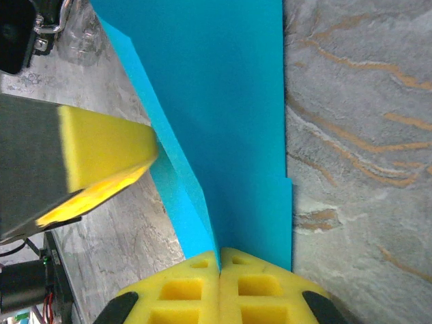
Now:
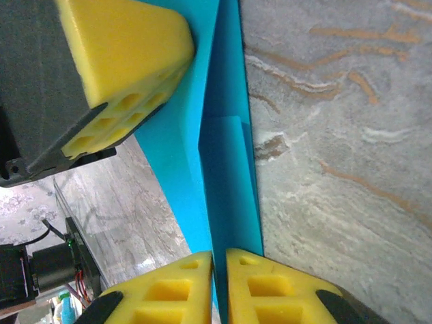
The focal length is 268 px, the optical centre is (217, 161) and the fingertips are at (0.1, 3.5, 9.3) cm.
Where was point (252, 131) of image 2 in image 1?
[297, 197]
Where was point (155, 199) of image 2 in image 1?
[162, 238]
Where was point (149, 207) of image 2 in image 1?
[153, 244]
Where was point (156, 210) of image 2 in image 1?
[162, 250]
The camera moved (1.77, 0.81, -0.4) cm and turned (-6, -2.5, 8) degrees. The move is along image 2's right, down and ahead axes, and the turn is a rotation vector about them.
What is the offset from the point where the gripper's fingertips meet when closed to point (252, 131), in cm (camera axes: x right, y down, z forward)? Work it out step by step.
Same point in image 1: (297, 197)
Lens distortion: small
With the camera's turn undone = (297, 197) rotated by (6, 2.5, -8) degrees = (312, 157)
Parallax in x = 312 - 252 = 60 px
Pixels from centre = 312 - 217 = 95 px
Depth = (focal length * move right - pixels from centre * move ahead) / parallax = (268 * 1.77 - 95 * (-0.4)) / 60 = (474.36 - (-38)) / 60 = 512.36 / 60 = 8.5 cm
Right of the camera = (x - centre x) * depth / focal length = (252 - 217) * 8.5 / 268 = 1.1 cm
Down from the camera = (y - centre y) * depth / focal length = (131 - 161) * 8.5 / 268 = -1.0 cm
Offset = (right, down, depth) - fingertips = (1.1, -1.0, 8.5) - (0.1, 3.5, 9.3) = (1.0, -4.5, -0.8) cm
Between the fingers? no
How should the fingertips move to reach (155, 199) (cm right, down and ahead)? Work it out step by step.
Same point in image 1: (162, 238)
Lens distortion: small
With the camera's turn undone = (162, 238) rotated by (6, 2.5, -8) degrees = (184, 214)
Parallax in x = 184 - 155 = 29 px
Pixels from centre = 184 - 217 = -33 px
Depth = (focal length * move right - pixels from centre * move ahead) / parallax = (268 * 1.77 - (-33) * (-0.4)) / 29 = (474.36 - 13.2) / 29 = 461.16 / 29 = 15.9 cm
Right of the camera = (x - centre x) * depth / focal length = (155 - 217) * 15.9 / 268 = -3.7 cm
Down from the camera = (y - centre y) * depth / focal length = (199 - 161) * 15.9 / 268 = 2.3 cm
Offset = (right, down, depth) - fingertips = (-3.7, 2.3, 15.9) - (0.1, 3.5, 9.3) = (-3.8, -1.2, 6.6) cm
Between the fingers? no
